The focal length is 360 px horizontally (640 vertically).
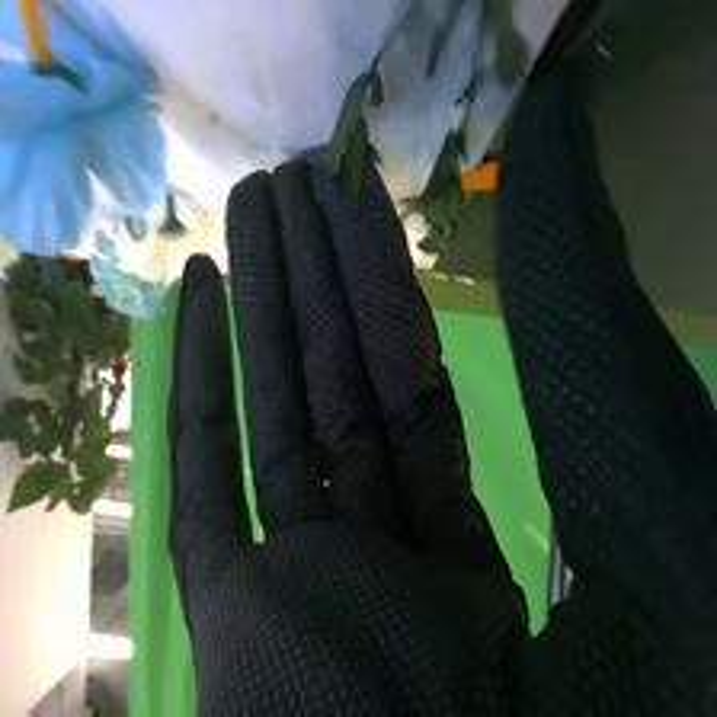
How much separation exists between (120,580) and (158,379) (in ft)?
10.754

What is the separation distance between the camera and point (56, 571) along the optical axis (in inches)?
110.43

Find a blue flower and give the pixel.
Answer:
(72, 152)

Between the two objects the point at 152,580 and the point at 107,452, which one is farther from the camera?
the point at 107,452

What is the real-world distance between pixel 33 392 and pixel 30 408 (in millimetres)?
81

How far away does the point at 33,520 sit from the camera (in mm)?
2552

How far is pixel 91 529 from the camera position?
3169 millimetres

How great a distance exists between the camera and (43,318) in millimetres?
2436

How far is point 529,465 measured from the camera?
1206mm

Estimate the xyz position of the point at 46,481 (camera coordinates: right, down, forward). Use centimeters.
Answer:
(-216.7, 48.5, 246.0)

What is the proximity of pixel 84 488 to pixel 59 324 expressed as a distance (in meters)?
0.674

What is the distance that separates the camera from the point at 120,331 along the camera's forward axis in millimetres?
2673

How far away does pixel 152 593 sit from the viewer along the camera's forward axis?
1.242 metres

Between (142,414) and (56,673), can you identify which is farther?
(56,673)

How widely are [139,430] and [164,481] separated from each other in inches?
5.24

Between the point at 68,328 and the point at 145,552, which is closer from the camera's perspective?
the point at 145,552

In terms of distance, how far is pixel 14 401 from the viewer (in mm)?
2360

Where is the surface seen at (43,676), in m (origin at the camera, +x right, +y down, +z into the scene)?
(-2.478, 1.402, 2.795)
